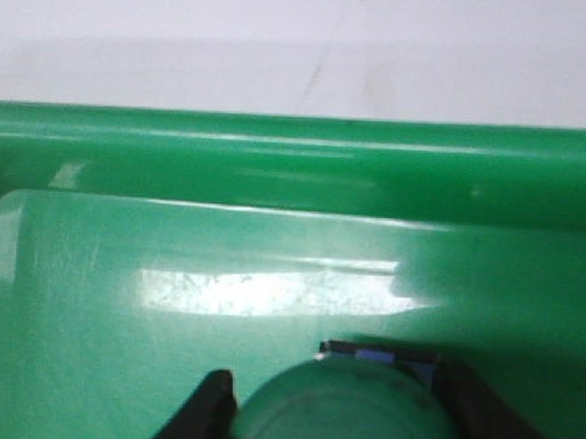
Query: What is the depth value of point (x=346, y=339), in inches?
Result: about 6.9 in
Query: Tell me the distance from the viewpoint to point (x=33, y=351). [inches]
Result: about 7.8 in
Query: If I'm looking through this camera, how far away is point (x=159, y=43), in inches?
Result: about 7.8 in
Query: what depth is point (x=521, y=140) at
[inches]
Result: about 5.6 in
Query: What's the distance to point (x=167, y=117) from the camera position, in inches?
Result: about 6.5 in
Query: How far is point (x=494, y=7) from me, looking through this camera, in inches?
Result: about 6.8 in
